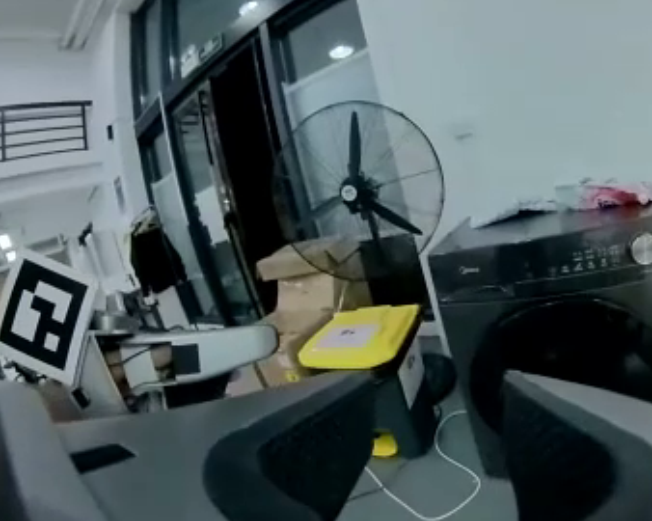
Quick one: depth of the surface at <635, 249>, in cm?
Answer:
The camera is 34.0 cm from the surface at <635, 249>.
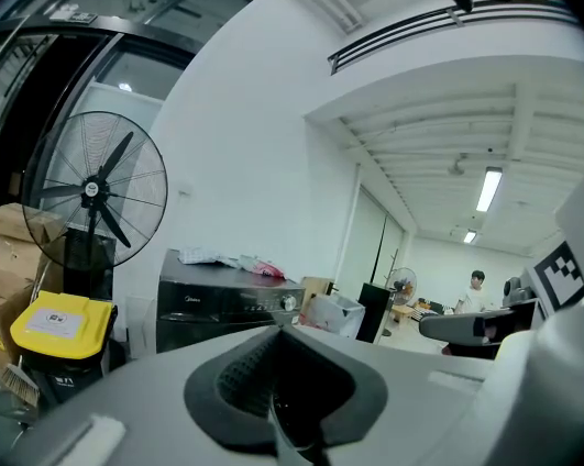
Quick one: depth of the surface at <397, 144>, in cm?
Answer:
The camera is 190.8 cm from the surface at <397, 144>.
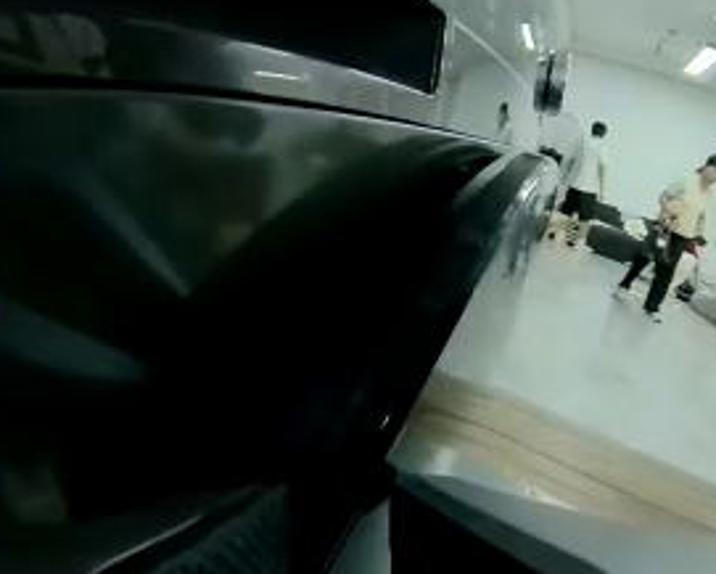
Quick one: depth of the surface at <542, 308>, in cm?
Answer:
The camera is 261.7 cm from the surface at <542, 308>.
